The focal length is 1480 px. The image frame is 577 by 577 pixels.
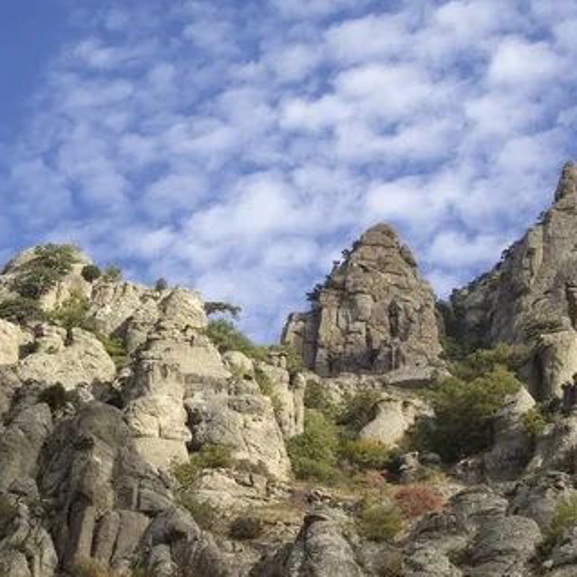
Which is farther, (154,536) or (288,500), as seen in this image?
(288,500)

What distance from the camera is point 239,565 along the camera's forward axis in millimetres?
47313

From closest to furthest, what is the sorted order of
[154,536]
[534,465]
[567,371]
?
1. [154,536]
2. [534,465]
3. [567,371]

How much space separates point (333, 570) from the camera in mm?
45290

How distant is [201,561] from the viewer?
46706mm

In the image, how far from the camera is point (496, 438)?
2624 inches

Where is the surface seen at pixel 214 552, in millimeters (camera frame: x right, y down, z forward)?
(-2370, 8451, 47351)

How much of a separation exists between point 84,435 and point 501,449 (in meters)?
20.7

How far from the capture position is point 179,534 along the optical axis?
159ft

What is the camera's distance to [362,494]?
63.2 meters

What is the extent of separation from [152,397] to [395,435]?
1795 cm

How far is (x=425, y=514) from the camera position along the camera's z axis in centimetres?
5696

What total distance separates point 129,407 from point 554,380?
22.2 meters

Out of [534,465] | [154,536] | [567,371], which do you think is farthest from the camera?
[567,371]

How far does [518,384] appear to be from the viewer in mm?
72978

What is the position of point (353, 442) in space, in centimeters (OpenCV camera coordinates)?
(324, 765, 7338)

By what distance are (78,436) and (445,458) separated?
24.4 m

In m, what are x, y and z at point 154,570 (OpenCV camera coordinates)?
(-4.21, 8.88, 46.64)

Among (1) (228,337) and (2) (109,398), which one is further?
(1) (228,337)

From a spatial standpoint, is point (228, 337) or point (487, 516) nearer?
point (487, 516)

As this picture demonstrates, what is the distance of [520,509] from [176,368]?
17707 millimetres

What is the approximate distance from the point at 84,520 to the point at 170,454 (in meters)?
10.9

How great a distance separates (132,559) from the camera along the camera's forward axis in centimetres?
4805
